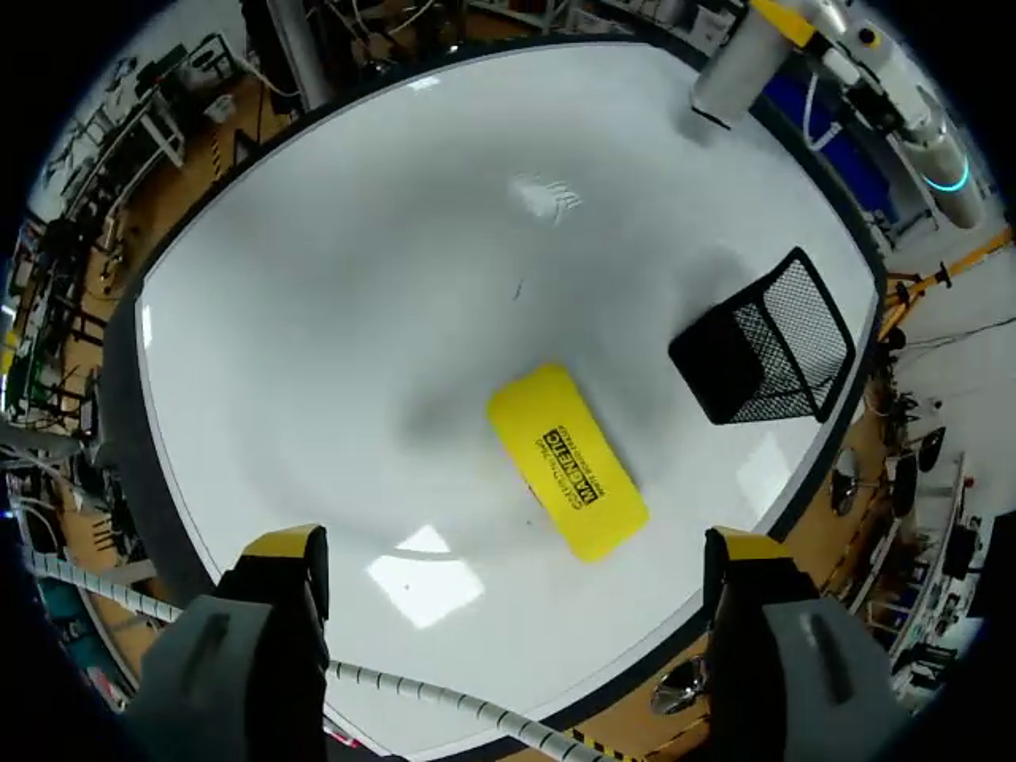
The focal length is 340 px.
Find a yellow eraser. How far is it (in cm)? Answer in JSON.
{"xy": [545, 424], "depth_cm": 17.6}
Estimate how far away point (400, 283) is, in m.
0.209
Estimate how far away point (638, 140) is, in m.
0.252
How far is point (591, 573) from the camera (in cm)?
18.9
